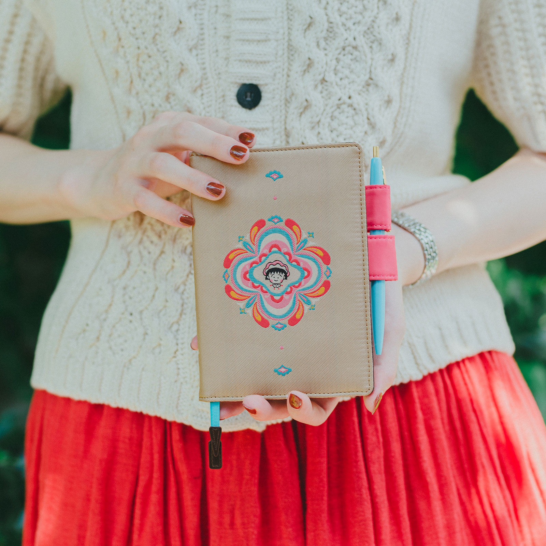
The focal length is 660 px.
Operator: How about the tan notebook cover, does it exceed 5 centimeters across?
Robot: Yes
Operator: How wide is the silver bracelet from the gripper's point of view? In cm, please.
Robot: 1.1
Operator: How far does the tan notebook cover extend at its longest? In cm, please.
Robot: 15.2
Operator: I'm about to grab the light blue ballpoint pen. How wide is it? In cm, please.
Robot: 0.9
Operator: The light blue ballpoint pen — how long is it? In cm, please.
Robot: 12.9
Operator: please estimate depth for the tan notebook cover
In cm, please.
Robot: 40.5
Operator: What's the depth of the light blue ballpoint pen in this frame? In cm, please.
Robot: 40.7
